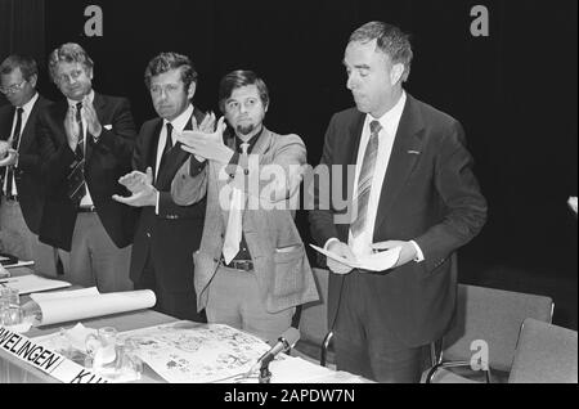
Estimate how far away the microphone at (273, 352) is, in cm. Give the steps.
Edges: (297, 328), (256, 372)
True span parallel to the image plane ≈ 14.7 cm
Span in the image = √((297 - 256)² + (372 - 328)²) = 60 px
Focal length ≈ 690 px
Depth = focal length × true span / span in the image = 690 × 14.7 / 60 = 169.1 cm
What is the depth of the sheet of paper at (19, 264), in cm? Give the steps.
Edges: (3, 265), (34, 263)
True span parallel to the image plane ≈ 14.4 cm
Span in the image = √((34 - 3)² + (265 - 263)²) = 31 px
Depth = focal length × true span / span in the image = 690 × 14.4 / 31 = 320.5 cm
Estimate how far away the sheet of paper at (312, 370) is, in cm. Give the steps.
Edges: (271, 381), (368, 381)
True span parallel to the image plane ≈ 26.0 cm
Span in the image = 368 - 271 = 97 px
Depth = focal length × true span / span in the image = 690 × 26.0 / 97 = 184.9 cm
